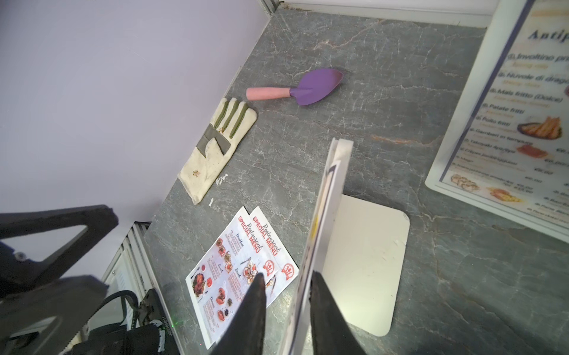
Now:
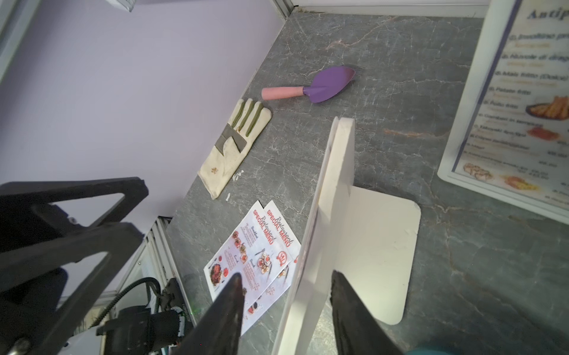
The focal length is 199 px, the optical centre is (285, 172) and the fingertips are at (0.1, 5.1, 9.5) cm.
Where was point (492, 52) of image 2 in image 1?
[490, 69]
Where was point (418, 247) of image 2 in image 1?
[406, 256]
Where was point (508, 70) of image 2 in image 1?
[503, 88]
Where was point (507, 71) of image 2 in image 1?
[502, 89]
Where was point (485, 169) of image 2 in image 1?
[472, 181]
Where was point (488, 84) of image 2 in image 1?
[482, 100]
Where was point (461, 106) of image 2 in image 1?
[454, 120]
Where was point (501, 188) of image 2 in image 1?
[486, 198]
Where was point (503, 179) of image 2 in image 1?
[488, 191]
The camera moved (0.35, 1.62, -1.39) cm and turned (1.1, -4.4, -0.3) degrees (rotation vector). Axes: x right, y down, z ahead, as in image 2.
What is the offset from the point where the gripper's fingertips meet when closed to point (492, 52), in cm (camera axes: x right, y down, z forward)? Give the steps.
Same point in image 1: (490, 69)
Lens distortion: small
Without the rotation = (490, 69) rotated by (-1.1, 4.4, 0.3) degrees = (522, 66)
Disparity in x = 522 - 492 = 30 px
Pixels from centre = 522 - 285 = 237 px
Depth = (focal length * move right - pixels from centre * move ahead) / disparity = (199 * 0.35 - 237 * (-1.39)) / 30 = (69.65 - (-329.43)) / 30 = 399.08 / 30 = 13.3 cm
Right of the camera: about 13.9 cm
Down from the camera: about -7.5 cm
Offset = (right, down, depth) - fingertips = (13.9, -7.5, 13.3) - (0.1, 5.1, 9.5) = (13.8, -12.6, 3.8) cm
Between the fingers? no
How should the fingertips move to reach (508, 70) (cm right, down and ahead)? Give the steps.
Same point in image 1: (503, 88)
Lens distortion: small
Without the rotation = (503, 88) rotated by (-1.1, 4.4, 0.3) degrees = (538, 86)
Disparity in x = 538 - 508 = 30 px
Pixels from centre = 538 - 285 = 253 px
Depth = (focal length * move right - pixels from centre * move ahead) / disparity = (199 * 0.35 - 253 * (-1.39)) / 30 = (69.65 - (-351.67)) / 30 = 421.32 / 30 = 14.0 cm
Right of the camera: about 15.7 cm
Down from the camera: about -6.8 cm
Offset = (right, down, depth) - fingertips = (15.7, -6.8, 14.0) - (0.1, 5.1, 9.5) = (15.6, -11.9, 4.5) cm
Between the fingers? no
